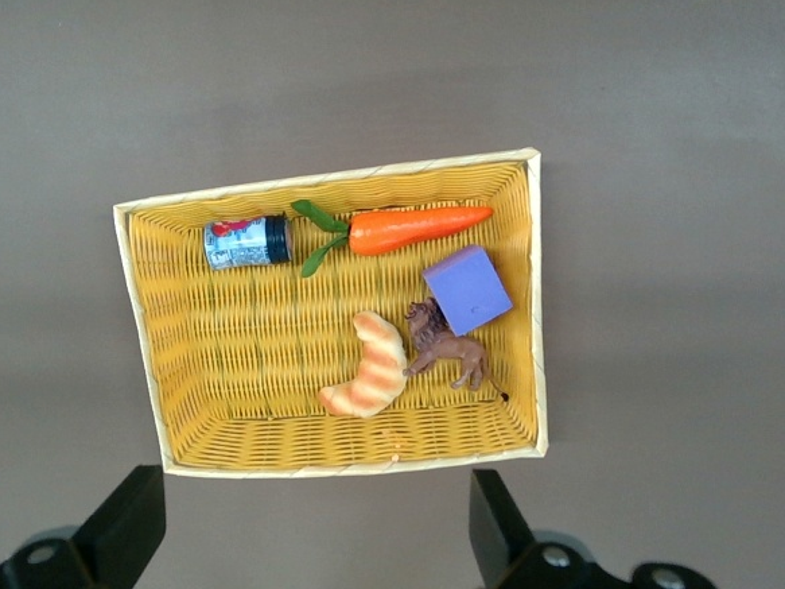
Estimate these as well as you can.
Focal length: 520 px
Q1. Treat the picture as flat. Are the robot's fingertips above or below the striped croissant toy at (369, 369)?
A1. below

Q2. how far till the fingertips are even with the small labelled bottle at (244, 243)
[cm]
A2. 34.3 cm

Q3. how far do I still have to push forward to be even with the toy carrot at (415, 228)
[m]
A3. 0.348 m

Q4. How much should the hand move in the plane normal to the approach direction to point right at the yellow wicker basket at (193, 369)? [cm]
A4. left 16.5 cm, then down 7.4 cm

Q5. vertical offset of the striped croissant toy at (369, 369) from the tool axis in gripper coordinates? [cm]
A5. down 6.3 cm

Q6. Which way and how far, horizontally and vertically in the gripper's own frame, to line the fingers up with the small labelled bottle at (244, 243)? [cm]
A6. left 9.3 cm, then up 6.6 cm

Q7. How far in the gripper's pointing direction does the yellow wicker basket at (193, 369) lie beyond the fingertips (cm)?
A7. 40.1 cm

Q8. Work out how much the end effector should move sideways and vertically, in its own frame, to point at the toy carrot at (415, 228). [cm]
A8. right 7.0 cm, then up 7.9 cm

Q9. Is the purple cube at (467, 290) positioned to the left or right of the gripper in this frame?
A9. right

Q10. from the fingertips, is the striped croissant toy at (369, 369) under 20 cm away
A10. no

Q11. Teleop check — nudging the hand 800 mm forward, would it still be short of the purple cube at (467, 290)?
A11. no

